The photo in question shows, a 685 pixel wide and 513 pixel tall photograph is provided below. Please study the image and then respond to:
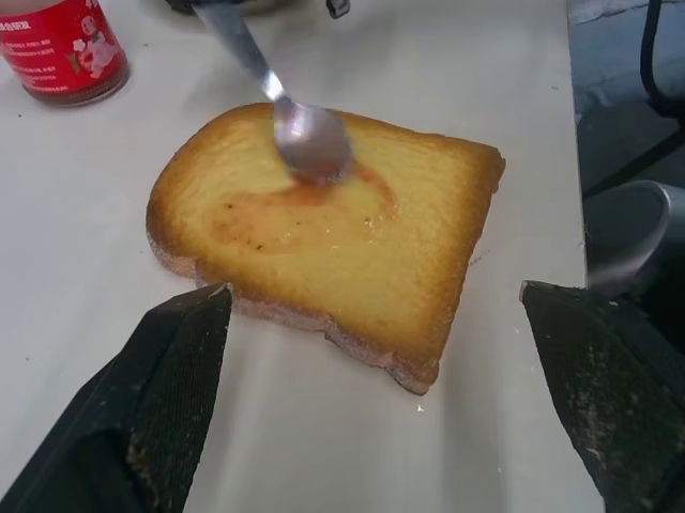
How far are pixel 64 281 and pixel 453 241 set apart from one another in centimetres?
15.7

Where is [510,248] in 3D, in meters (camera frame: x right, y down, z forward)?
(0.069, -0.004, 0.173)

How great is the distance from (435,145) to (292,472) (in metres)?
0.139

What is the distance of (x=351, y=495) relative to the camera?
12.6 centimetres

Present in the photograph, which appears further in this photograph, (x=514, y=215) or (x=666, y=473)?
(x=514, y=215)

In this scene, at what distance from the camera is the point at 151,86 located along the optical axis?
0.801 feet

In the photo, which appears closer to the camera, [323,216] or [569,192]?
[323,216]

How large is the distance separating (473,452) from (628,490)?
69 millimetres

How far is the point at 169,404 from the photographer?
68 mm

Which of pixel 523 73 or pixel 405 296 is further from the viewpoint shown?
pixel 523 73

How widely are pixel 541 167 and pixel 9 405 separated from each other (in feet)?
0.775

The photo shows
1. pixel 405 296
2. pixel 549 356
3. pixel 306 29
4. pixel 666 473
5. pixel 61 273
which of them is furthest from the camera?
pixel 306 29

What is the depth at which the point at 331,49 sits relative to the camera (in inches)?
10.20

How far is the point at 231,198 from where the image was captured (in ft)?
0.551

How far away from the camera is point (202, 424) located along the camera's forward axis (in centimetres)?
8.2

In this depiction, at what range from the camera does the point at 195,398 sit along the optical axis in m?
0.078

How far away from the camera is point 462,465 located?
12.9 centimetres

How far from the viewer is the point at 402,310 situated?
14.1 cm

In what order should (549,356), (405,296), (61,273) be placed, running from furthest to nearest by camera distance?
(61,273)
(405,296)
(549,356)

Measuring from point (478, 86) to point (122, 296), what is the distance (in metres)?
0.209

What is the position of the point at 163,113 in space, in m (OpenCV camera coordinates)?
(-0.099, -0.080, 0.230)

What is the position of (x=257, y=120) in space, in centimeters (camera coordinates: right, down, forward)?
(-3.9, -6.4, 19.5)

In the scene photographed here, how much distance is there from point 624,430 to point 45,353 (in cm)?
17.9
